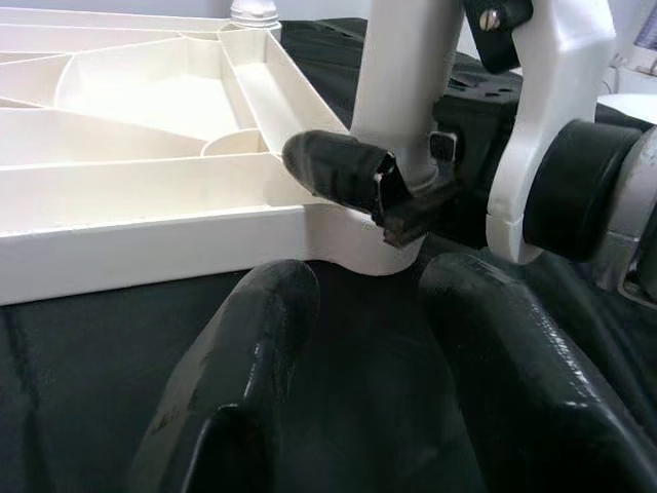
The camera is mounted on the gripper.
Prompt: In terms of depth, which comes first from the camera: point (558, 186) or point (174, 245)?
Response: point (558, 186)

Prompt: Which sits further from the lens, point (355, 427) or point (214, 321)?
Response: point (355, 427)

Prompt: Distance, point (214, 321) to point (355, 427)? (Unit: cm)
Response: around 9.6cm

